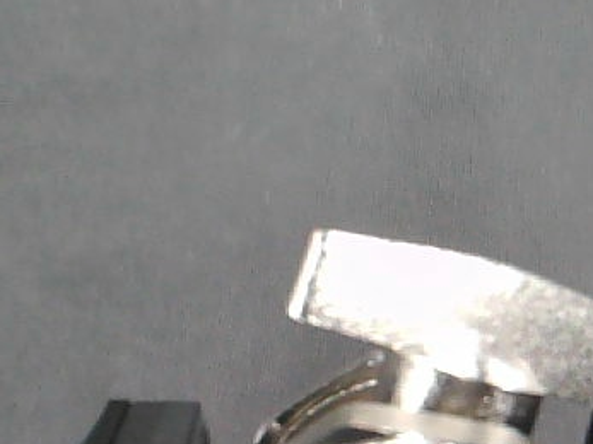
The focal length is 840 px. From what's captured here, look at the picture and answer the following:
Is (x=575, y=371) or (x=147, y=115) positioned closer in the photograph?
(x=575, y=371)

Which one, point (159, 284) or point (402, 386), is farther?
point (159, 284)

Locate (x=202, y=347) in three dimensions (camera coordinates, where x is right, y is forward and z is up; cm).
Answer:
(-5.2, 47.8, -7.0)

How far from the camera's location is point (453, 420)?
98 mm

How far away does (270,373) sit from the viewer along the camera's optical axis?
467 mm

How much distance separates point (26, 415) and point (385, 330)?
15.74 inches

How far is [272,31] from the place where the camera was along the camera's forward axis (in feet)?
2.020

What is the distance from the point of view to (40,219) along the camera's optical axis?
530 millimetres

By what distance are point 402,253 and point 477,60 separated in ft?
1.708

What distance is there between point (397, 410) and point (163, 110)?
0.497 meters

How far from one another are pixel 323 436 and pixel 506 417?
0.073 ft

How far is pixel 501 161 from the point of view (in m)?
0.547

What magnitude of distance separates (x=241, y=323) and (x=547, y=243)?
0.194 meters

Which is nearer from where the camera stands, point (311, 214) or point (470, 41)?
point (311, 214)

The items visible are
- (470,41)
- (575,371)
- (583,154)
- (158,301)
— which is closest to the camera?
(575,371)

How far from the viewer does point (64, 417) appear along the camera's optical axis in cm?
46.1

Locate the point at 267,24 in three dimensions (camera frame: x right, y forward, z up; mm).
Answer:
(-20, 620, 143)

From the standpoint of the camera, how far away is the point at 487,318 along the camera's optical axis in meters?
0.101

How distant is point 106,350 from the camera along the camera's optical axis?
1.577ft

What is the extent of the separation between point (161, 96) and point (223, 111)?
0.043 metres

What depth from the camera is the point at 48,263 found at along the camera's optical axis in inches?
20.19

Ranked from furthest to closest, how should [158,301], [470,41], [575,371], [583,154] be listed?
[470,41]
[583,154]
[158,301]
[575,371]

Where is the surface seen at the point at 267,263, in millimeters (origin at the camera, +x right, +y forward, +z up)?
(-17, 507, -25)
